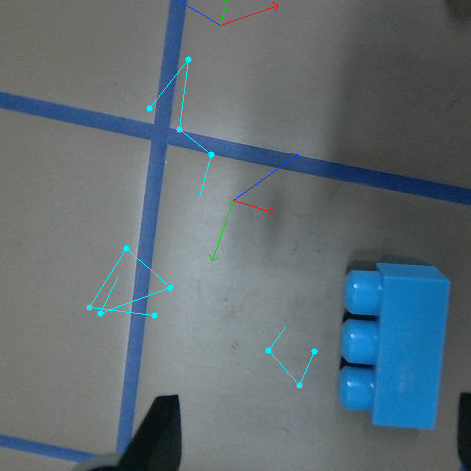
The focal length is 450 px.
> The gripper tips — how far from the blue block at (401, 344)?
~10 cm
